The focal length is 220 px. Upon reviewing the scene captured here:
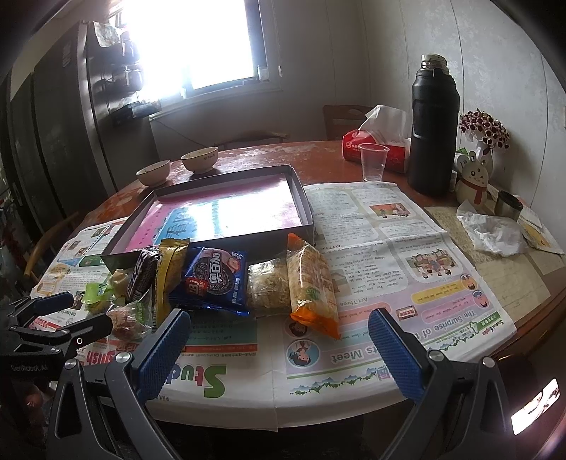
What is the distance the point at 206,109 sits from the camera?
1.159 m

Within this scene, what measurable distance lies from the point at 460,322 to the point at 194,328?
0.878ft

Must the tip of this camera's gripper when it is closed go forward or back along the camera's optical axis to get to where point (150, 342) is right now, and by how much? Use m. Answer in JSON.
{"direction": "back", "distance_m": 0.055}

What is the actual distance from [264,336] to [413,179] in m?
0.414

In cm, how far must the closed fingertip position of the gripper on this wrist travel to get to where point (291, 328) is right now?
6.6

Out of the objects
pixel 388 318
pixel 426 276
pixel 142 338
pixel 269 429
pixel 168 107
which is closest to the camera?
pixel 388 318

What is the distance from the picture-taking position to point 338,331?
6.54 inches

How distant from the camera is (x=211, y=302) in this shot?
171mm

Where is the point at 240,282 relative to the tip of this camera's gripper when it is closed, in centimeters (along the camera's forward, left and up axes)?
(5.7, 3.7, 0.6)

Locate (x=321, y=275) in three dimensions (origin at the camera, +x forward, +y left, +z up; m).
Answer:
(0.193, -0.036, -0.025)

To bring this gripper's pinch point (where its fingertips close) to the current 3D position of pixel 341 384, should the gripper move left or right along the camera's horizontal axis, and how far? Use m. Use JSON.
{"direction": "right", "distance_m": 0.045}

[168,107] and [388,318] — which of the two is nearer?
[388,318]

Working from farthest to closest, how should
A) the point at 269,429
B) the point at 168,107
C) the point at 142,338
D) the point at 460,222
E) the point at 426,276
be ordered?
the point at 168,107 → the point at 460,222 → the point at 426,276 → the point at 142,338 → the point at 269,429

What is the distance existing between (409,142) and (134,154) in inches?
52.75

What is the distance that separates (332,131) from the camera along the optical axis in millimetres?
1115

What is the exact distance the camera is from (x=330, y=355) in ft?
0.522

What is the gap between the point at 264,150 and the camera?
0.707 metres

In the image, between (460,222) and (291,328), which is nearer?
(291,328)

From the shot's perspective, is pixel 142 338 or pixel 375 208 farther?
pixel 375 208

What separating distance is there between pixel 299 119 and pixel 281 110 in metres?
0.135

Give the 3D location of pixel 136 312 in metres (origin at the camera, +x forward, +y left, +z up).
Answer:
(0.171, 0.141, -0.064)

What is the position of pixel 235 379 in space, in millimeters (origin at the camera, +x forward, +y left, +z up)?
(148, 36, -106)

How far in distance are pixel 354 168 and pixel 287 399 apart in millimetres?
501

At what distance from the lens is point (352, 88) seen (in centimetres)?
112.0

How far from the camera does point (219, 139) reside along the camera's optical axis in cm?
129.3

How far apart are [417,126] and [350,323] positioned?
1.272 feet

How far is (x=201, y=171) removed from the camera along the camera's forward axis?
22.38 inches
